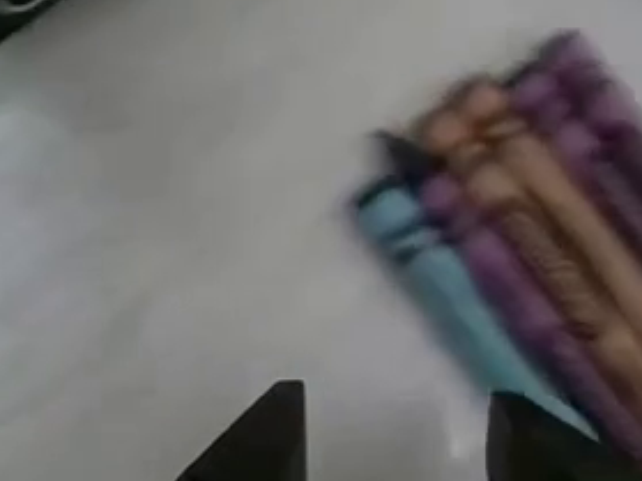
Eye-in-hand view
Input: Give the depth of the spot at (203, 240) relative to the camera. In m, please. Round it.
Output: 0.13 meters
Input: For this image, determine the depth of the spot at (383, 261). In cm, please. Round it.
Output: 13 centimeters
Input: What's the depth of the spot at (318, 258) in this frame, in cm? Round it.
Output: 13 centimeters
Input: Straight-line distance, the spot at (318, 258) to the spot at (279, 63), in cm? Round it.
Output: 4 centimeters
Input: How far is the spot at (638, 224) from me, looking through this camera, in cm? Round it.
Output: 13 centimeters
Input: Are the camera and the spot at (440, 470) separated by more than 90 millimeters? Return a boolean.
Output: true
